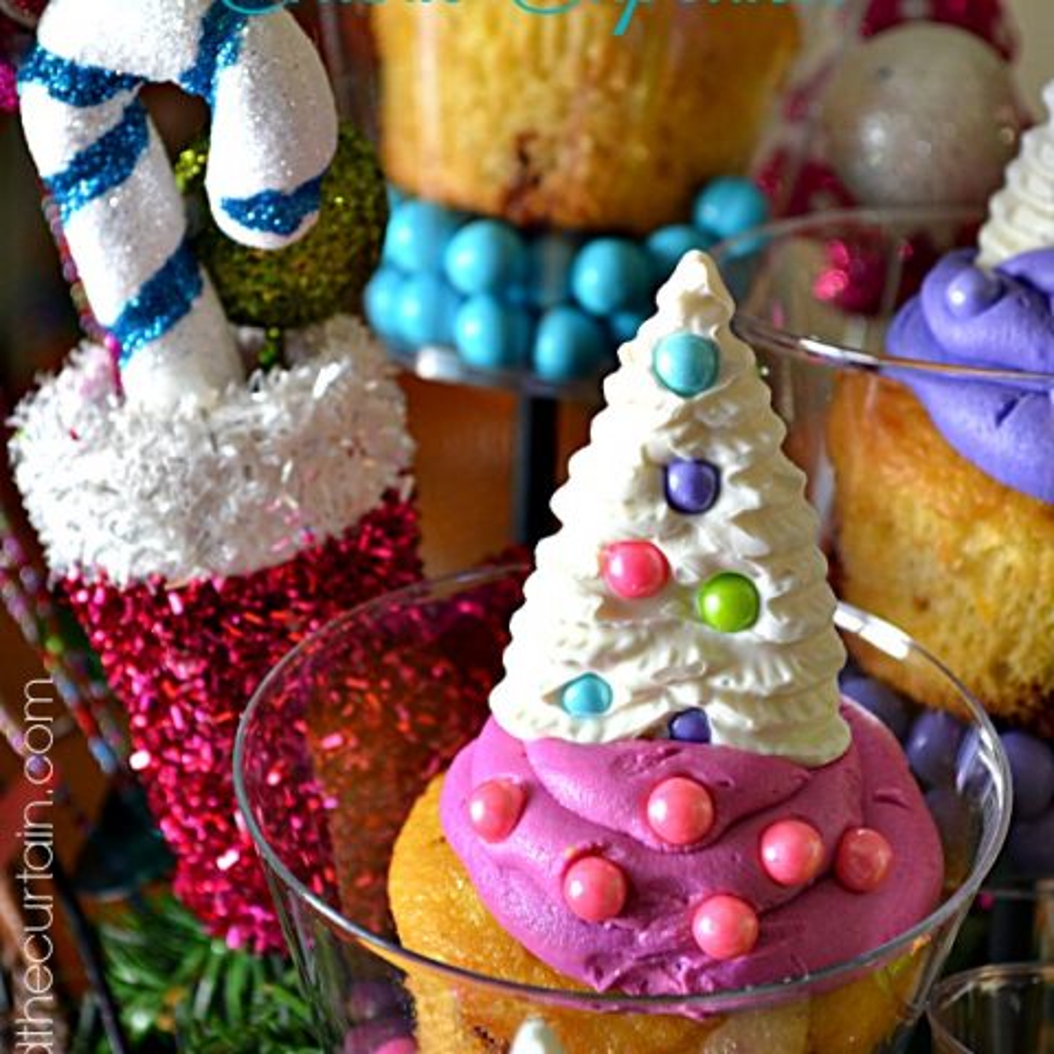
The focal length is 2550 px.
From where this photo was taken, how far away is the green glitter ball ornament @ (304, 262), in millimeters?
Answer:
389 mm
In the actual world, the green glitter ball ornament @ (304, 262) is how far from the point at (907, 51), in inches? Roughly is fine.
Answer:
6 in
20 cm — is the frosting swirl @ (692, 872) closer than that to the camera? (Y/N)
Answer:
N
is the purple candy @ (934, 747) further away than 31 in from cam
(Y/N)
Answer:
N
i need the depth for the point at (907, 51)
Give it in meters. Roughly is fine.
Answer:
0.48 m
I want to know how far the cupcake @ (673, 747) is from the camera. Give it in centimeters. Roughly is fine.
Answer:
35 cm
